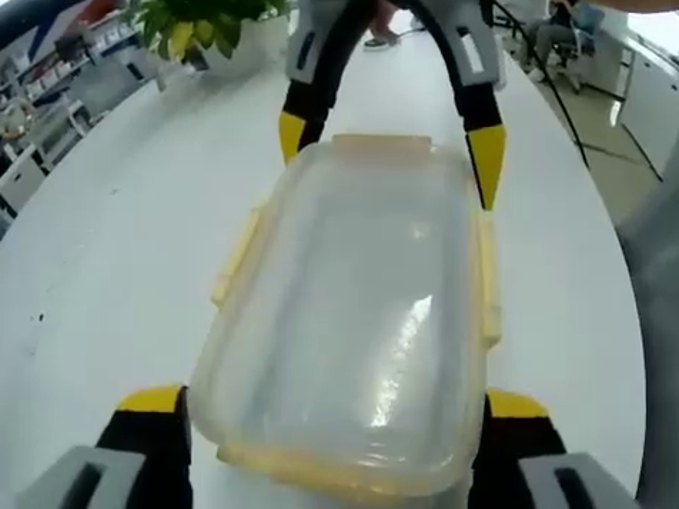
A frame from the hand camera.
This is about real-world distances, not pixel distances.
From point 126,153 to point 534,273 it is 24 inches.
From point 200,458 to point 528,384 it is 8 inches.
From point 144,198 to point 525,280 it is 16 inches.
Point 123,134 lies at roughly 20 inches from the camera.
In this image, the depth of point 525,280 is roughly 7 inches.
